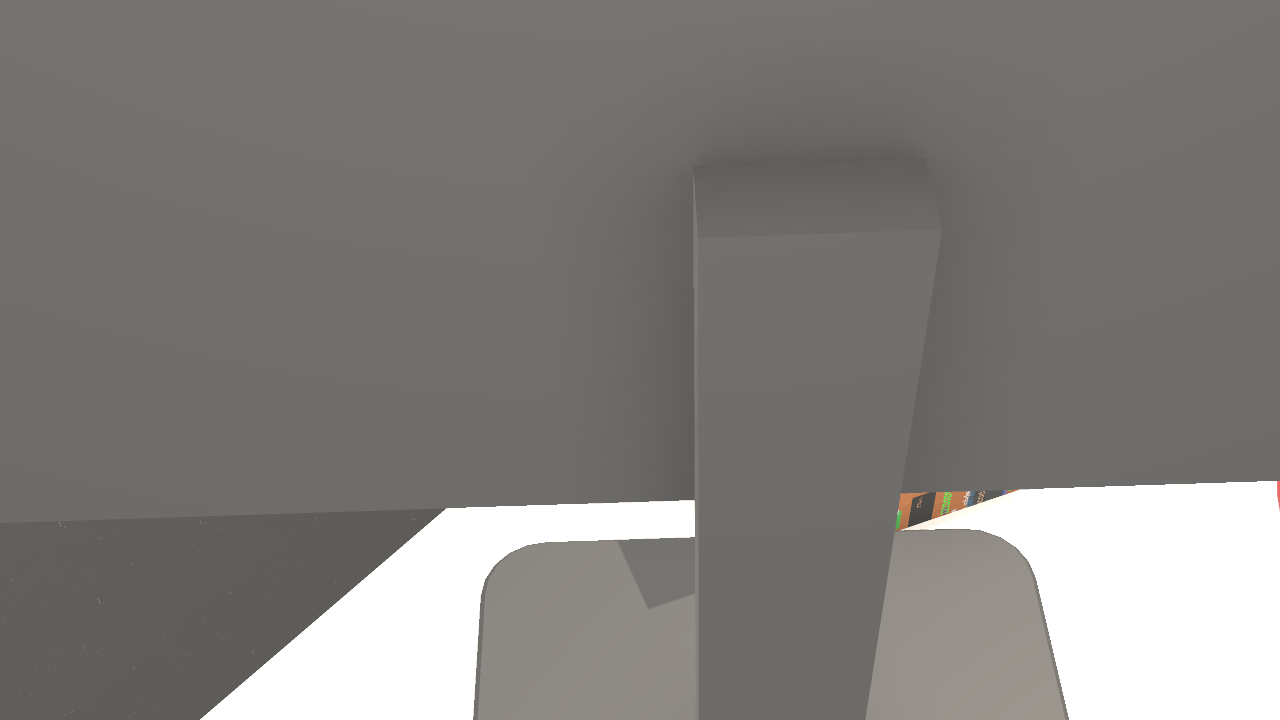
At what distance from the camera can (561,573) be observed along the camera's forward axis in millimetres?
610

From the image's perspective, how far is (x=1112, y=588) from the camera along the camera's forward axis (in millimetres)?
609

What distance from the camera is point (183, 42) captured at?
13.19 inches

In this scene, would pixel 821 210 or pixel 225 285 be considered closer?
pixel 821 210

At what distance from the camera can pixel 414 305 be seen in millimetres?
396

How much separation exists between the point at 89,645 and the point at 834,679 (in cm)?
53.7

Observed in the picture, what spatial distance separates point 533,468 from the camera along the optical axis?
1.464 ft

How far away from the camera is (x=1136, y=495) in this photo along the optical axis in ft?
2.100

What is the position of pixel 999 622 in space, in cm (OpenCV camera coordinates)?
(13.8, 10.1, 58.9)

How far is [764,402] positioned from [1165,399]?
0.124m

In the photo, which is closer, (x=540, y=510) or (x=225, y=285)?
(x=225, y=285)

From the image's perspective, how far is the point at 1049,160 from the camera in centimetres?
36.4

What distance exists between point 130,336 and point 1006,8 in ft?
0.774

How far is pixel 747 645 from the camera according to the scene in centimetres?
47.0

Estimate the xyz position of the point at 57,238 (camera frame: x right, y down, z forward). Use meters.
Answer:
(-0.144, -0.030, 0.377)

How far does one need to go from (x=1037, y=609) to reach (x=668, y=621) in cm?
14.3

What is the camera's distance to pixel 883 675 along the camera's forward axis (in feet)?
1.884

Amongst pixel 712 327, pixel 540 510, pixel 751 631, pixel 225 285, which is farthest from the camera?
pixel 540 510

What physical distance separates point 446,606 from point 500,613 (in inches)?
1.08

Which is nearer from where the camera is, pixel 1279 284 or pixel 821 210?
pixel 821 210

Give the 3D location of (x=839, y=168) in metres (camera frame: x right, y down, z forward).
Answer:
(0.047, -0.045, 0.359)

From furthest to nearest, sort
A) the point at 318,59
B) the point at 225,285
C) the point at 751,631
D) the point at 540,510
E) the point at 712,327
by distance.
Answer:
1. the point at 540,510
2. the point at 751,631
3. the point at 225,285
4. the point at 712,327
5. the point at 318,59

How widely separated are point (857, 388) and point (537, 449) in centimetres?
10.3
